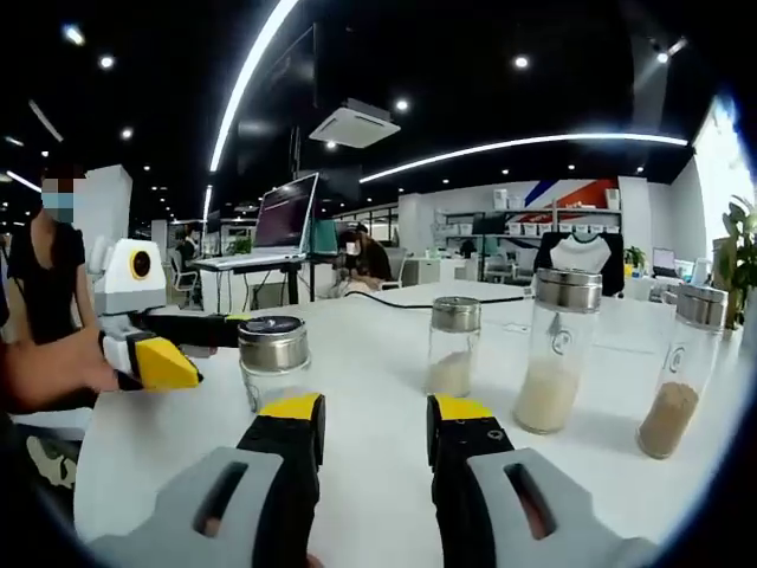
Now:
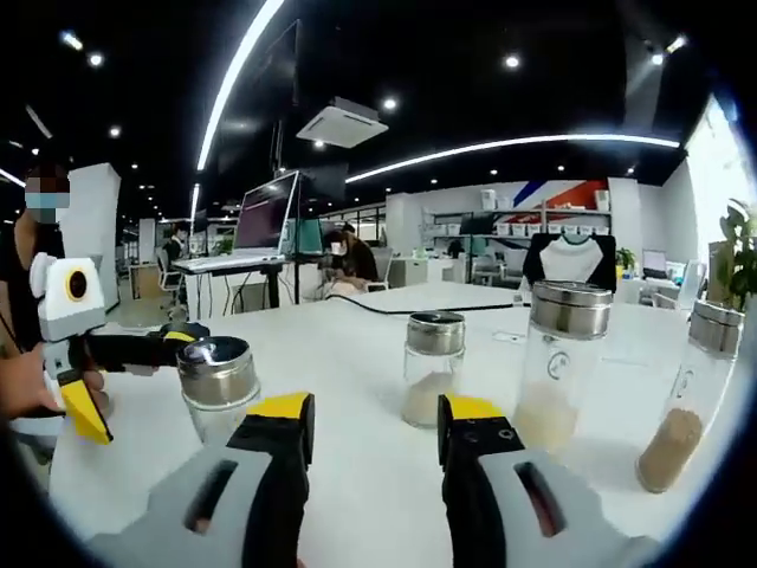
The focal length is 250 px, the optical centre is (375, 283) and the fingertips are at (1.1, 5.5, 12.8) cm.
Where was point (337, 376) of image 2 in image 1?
[360, 363]
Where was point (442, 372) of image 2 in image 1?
[461, 351]
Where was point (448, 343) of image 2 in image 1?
[467, 322]
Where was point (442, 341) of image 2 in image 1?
[462, 320]
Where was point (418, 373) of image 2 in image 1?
[440, 351]
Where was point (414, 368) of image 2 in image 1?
[437, 346]
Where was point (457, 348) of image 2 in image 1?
[474, 327]
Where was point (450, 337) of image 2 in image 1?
[468, 317]
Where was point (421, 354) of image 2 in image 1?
[444, 331]
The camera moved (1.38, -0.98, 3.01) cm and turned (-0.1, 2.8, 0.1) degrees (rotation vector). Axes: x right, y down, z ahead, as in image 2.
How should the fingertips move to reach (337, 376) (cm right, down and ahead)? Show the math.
Same point in image 1: (360, 363)
Lens distortion: too large to triangulate
Depth by eye ≈ 26.4 cm
Right of the camera ≈ -4.3 cm
Down from the camera ≈ 10.5 cm
Offset = (right, down, depth) - fingertips = (-4.3, 10.5, 26.4) - (1.1, 5.5, 12.8) = (-5.4, 5.0, 13.6) cm
Between the fingers? no
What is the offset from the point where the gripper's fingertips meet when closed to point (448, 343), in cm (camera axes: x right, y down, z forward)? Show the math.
Same point in image 1: (467, 322)
Lens distortion: small
Without the rotation = (467, 322) rotated by (0.1, -2.8, -0.1) degrees = (453, 321)
Parallax in y = 321 - 343 = -22 px
Pixels from centre = 321 - 283 = 38 px
Depth = (focal length * move down - pixels from centre * move ahead) / parallax = (250 * (-0.98) - 38 * 3.01) / (-22) = (-245 - 114.38) / (-22) = -359.38 / (-22) = 16.3 cm
Right of the camera ≈ 5.0 cm
Down from the camera ≈ 4.1 cm
Offset = (right, down, depth) - fingertips = (5.0, 4.1, 16.3) - (1.1, 5.5, 12.8) = (3.9, -1.4, 3.5) cm
Between the fingers? no
